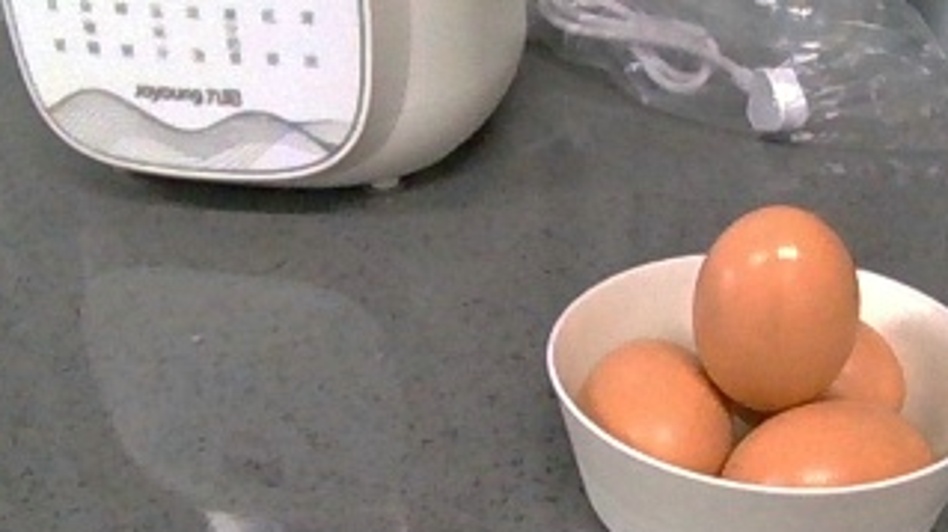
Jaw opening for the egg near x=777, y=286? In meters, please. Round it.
Approx. 0.04 m
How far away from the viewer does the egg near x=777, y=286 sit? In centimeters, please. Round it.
Approx. 29 cm
